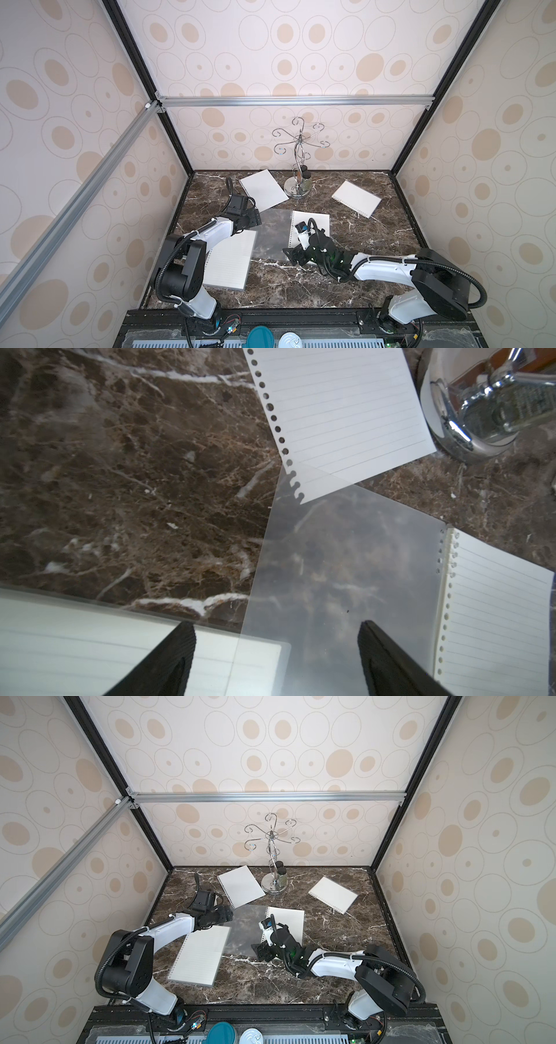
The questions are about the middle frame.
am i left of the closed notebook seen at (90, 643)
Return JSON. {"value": false}
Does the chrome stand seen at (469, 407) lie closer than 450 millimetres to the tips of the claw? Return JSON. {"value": true}
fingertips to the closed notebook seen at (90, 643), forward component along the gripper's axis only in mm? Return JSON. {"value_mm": 11}
